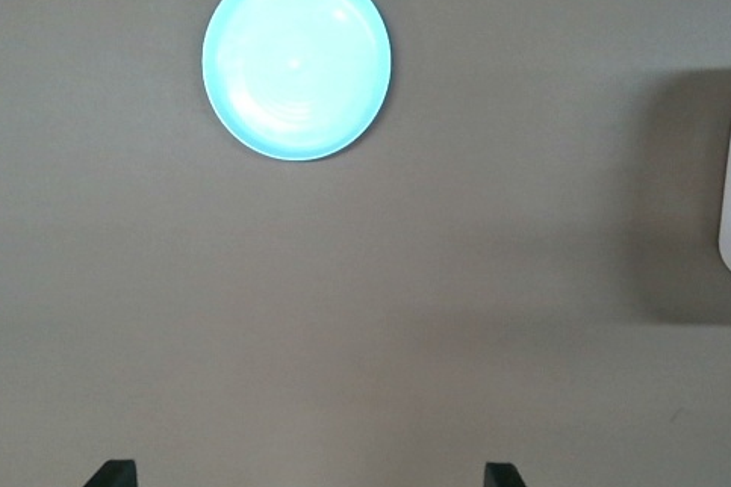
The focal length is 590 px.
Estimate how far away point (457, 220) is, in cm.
60.7
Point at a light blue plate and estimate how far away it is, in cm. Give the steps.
Position in the image: (297, 62)
Edges: (203, 61), (391, 61)
Span in pixels = 391 - 203 = 188 px
True span ≈ 18.4 cm
Distance from the camera = focal length * true span / span in pixels = 590 * 18.4 / 188 = 57.7 cm
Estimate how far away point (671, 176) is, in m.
0.588
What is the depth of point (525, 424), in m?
0.644
